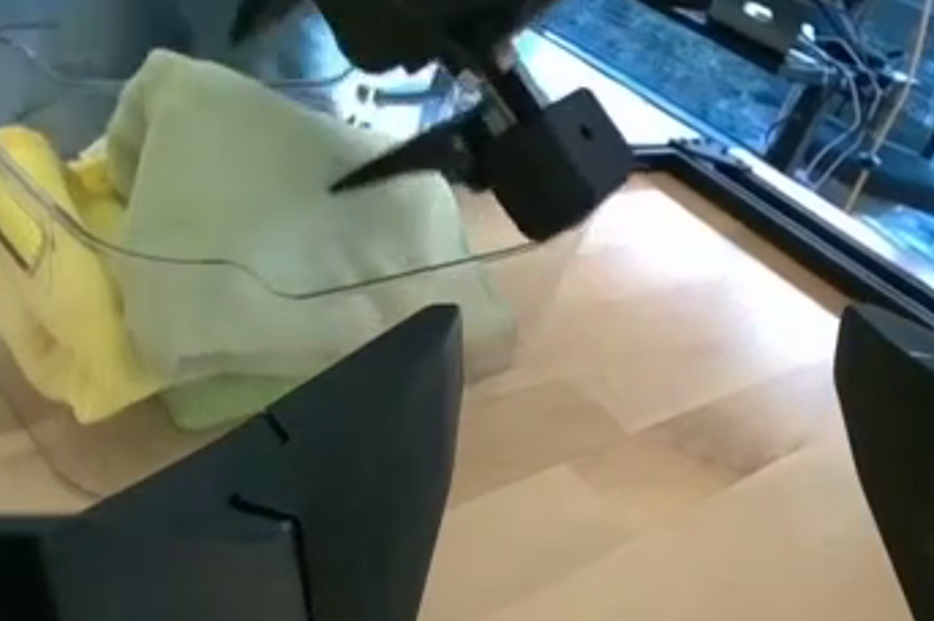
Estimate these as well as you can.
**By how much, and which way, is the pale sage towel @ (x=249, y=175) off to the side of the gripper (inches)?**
Estimate: 5.1 inches to the left.

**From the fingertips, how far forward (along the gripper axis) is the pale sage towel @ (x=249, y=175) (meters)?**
Roughly 0.211 meters.

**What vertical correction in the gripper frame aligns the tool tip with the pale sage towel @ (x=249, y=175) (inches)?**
Go 1.7 inches down.

